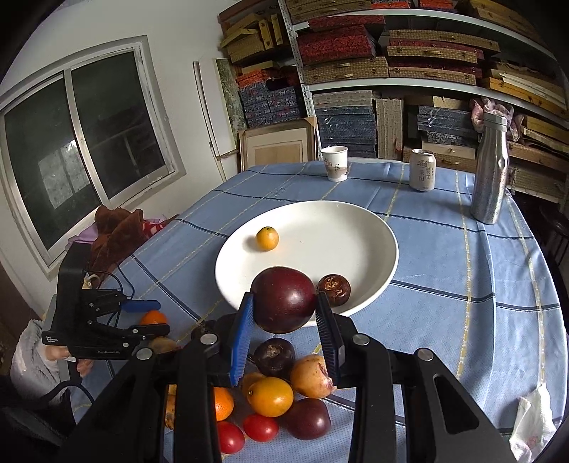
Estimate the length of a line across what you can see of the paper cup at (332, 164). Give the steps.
True size ≈ 5.9 cm
Endpoints: (324, 164), (347, 164)
Size in pixels = 347 - 324 = 23 px
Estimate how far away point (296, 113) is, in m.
1.38
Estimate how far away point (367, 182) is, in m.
0.52
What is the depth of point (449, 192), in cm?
40.3
